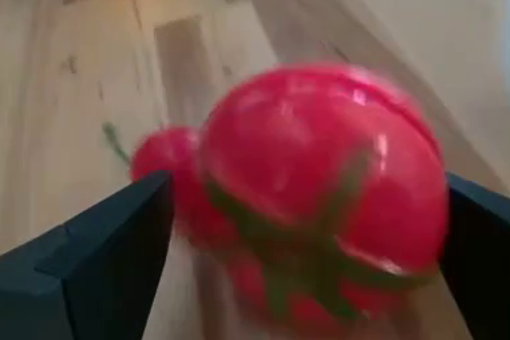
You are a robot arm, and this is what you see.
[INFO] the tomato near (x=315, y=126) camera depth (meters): 0.081
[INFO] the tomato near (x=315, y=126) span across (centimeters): 4.6
